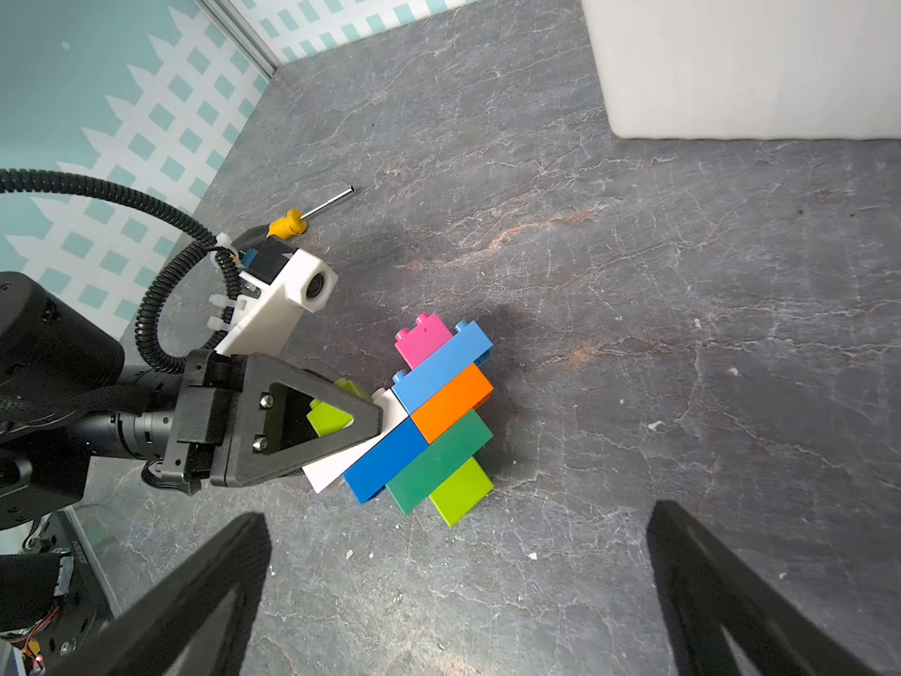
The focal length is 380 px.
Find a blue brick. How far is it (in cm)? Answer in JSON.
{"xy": [403, 444], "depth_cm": 20.6}
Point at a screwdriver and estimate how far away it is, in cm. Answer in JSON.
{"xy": [290, 223], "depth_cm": 43.6}
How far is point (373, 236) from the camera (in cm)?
38.8
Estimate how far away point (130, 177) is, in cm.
63.3
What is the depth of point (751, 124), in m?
0.23
